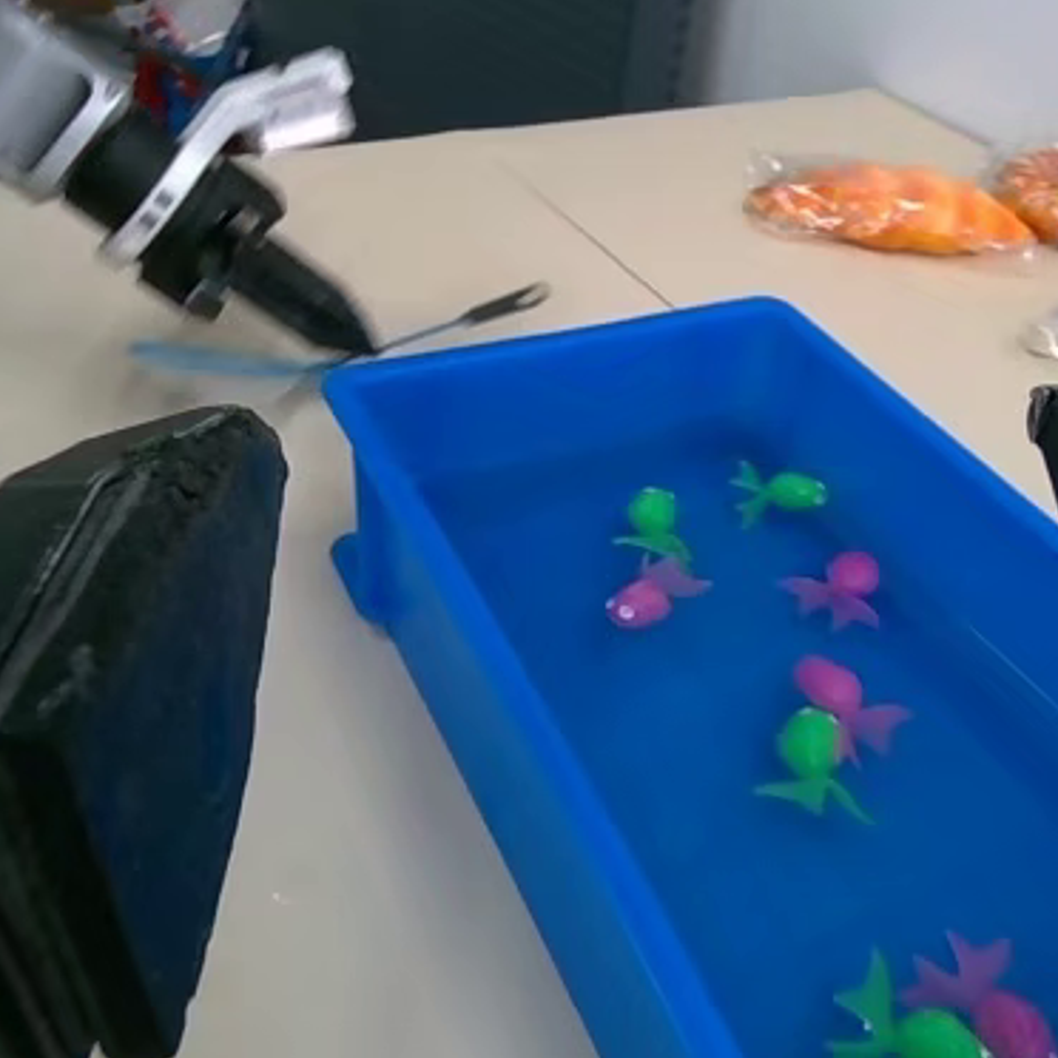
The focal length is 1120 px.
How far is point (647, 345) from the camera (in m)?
0.421
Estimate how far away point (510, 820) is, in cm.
30.4
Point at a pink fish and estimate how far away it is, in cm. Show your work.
Position in the image: (848, 584)
Edge pixels: (792, 591), (871, 591)
Span in the image = 871 - 792 = 79 px
Real span ~ 2.9 cm
Depth = focal length * real span / span in the image = 1120 * 2.9 / 79 = 41.1 cm
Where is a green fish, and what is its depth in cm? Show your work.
Position in the image: (811, 743)
Edge pixels: (812, 808), (839, 724)
Span in the image = sqrt((839 - 812)**2 + (808 - 724)**2) = 88 px
Real span ~ 2.7 cm
Depth = focal length * real span / span in the image = 1120 * 2.7 / 88 = 34.4 cm
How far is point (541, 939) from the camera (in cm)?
30.1
